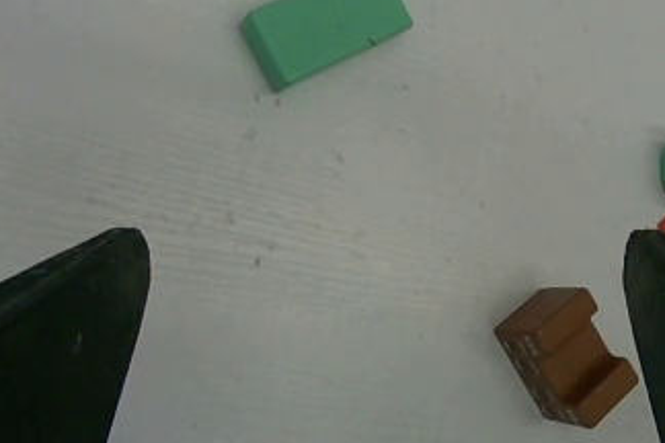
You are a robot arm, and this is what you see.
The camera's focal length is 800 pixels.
required lateral move for the brown block at (567,355): right
range to the green block at (329,25) (centimetres): 30
fingertip advance needed to reach the brown block at (567,355) (centimetres): 6
